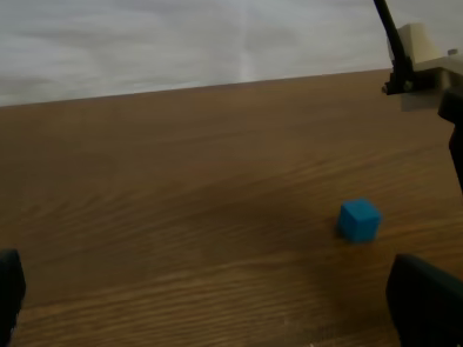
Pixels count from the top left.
- jaw tip to the blue cube located at (x=359, y=221) distance: 11.2 in
